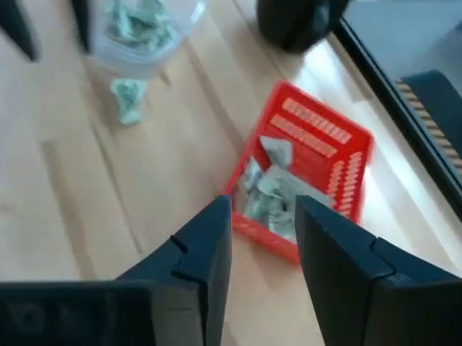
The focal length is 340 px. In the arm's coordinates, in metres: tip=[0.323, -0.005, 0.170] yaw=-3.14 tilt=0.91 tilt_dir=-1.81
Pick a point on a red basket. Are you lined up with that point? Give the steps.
Red basket: at (272, 194)
Where the gripper would land if lowered vertically: (180, 292)
Error right in the image ≈ 0.074 m
Error up in the image ≈ 0.085 m
Image right, in the arm's axes = (cos(yaw), sin(yaw)) = (cos(-3.14), sin(-3.14)) = (-1.000, -0.002)
Image up, in the arm's axes = (-sin(yaw), cos(yaw)) = (0.002, -1.000)
Move = error right · image right + error up · image up = 0.074 · (-1.000, -0.002) + 0.085 · (0.002, -1.000) = (-0.074, -0.085) m
New position = tip + move = (0.323, -0.005) + (-0.074, -0.085) = (0.249, -0.090) m
Length of the move = √((-0.074)² + (-0.085)²) = 0.113 m
Lined up (within 0.02 m)? 0.113 ≥ 0.02, so no
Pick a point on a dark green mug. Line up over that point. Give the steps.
Dark green mug: at (303, 5)
Where the gripper would land if lowered vertically: (180, 292)
Error right in the image ≈ 0.097 m
Error up in the image ≈ 0.285 m
Image right, in the arm's axes = (cos(yaw), sin(yaw)) = (cos(-3.14), sin(-3.14)) = (-1.000, -0.002)
Image up, in the arm's axes = (-sin(yaw), cos(yaw)) = (0.002, -1.000)
Move = error right · image right + error up · image up = 0.097 · (-1.000, -0.002) + 0.285 · (0.002, -1.000) = (-0.096, -0.285) m
New position = tip + move = (0.323, -0.005) + (-0.096, -0.285) = (0.227, -0.290) m
Length of the move = √((-0.096)² + (-0.285)²) = 0.301 m
Lined up to begin with (within 0.02 m)? 0.301 ≥ 0.02, so no
